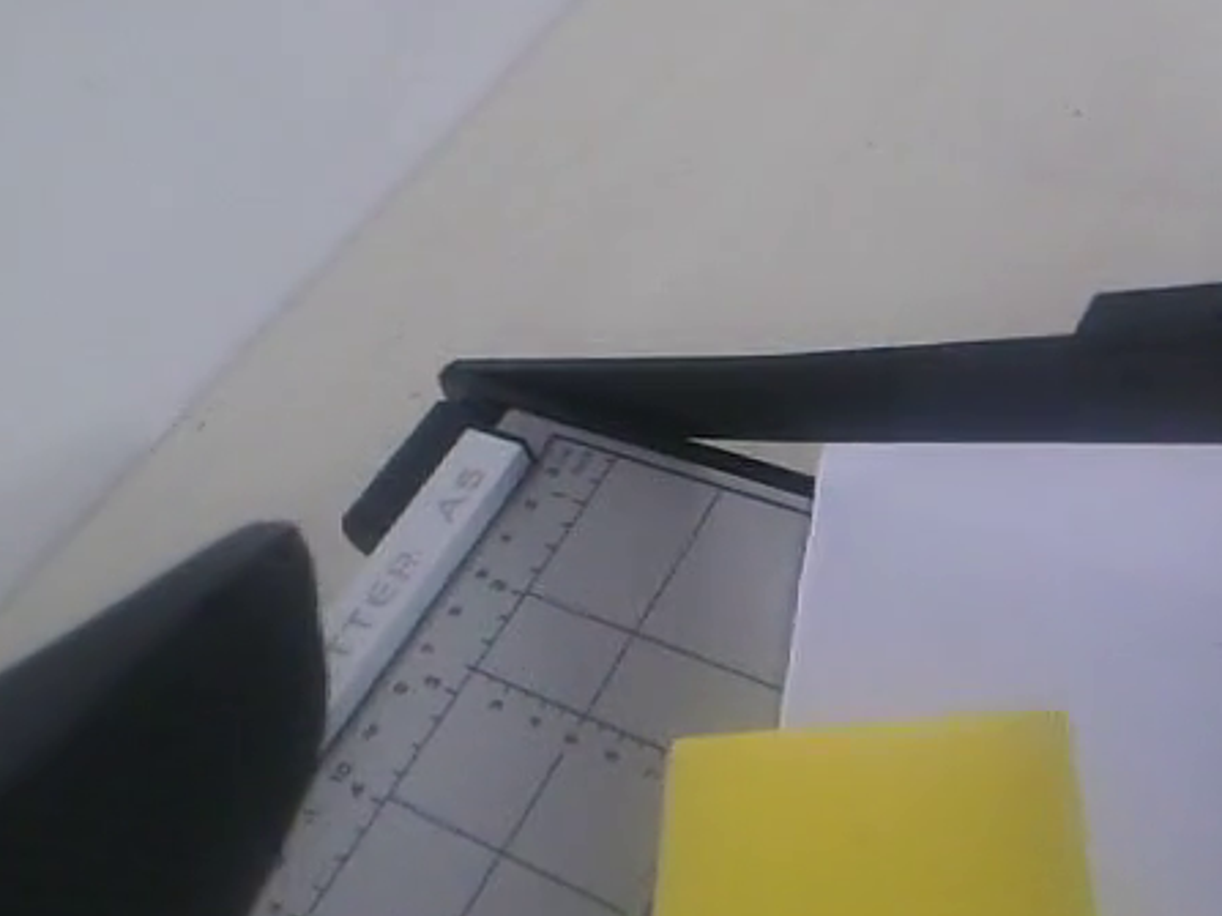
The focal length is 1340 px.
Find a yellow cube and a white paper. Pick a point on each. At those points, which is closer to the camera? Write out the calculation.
Yellow cube: pixel (876, 868), depth ≈ 19.0 cm
White paper: pixel (1053, 611), depth ≈ 27.4 cm
Comparison: 19.0 < 27.4
Closer: yellow cube
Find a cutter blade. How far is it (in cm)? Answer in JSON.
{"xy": [917, 392], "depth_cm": 26.4}
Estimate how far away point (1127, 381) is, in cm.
22.8
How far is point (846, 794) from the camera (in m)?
0.20
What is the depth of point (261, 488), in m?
0.40
